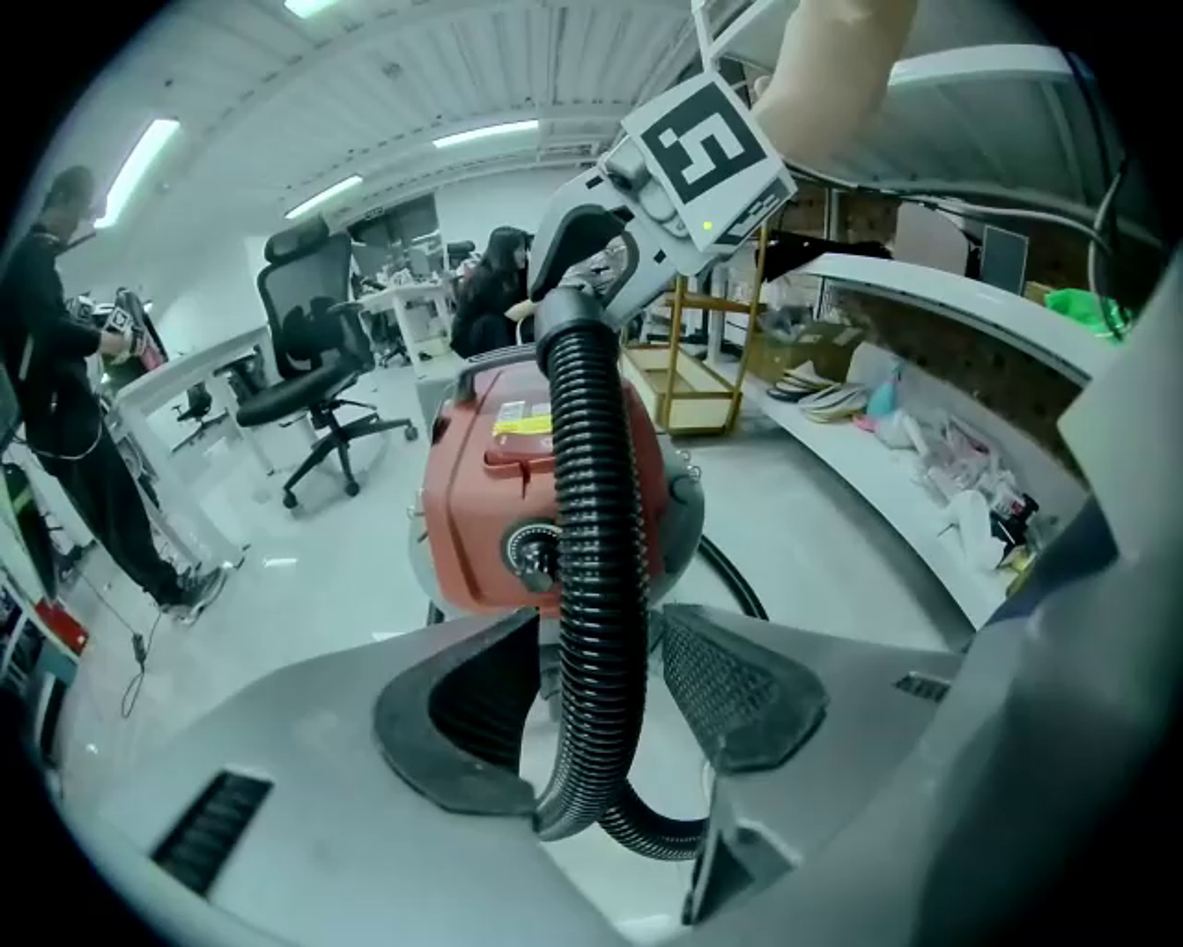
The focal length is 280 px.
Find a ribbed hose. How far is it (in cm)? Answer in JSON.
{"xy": [601, 544], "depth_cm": 9.9}
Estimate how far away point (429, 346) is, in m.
2.678
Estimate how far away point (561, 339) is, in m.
0.145
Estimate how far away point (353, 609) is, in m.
0.510
